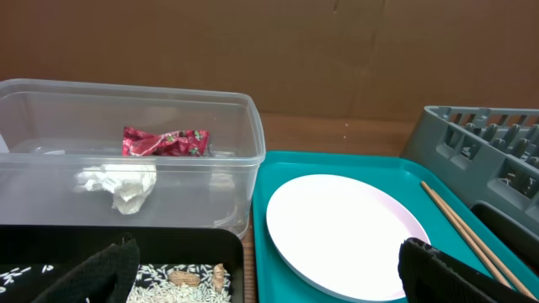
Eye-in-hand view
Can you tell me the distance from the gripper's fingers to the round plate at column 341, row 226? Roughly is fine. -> 26 centimeters
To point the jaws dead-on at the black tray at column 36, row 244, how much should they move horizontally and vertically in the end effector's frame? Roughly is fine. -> Left: 21 centimeters, down: 11 centimeters
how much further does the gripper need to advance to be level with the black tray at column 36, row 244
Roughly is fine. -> 11 centimeters
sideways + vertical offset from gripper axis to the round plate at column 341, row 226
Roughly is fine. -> Right: 9 centimeters, down: 15 centimeters
